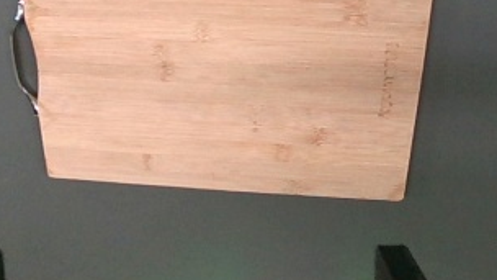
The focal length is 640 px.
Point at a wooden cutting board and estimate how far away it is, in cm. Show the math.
Position in the image: (228, 59)
Edges: (35, 54), (422, 68)
Size in the image = sqrt((422 - 35)^2 + (68 - 54)^2) = 387 px
Physical size: about 32.5 cm
Depth = focal length * physical size / size in the image = 640 * 32.5 / 387 = 53.7 cm
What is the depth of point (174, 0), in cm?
51.2
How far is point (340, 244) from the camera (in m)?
0.605
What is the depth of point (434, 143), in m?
0.552
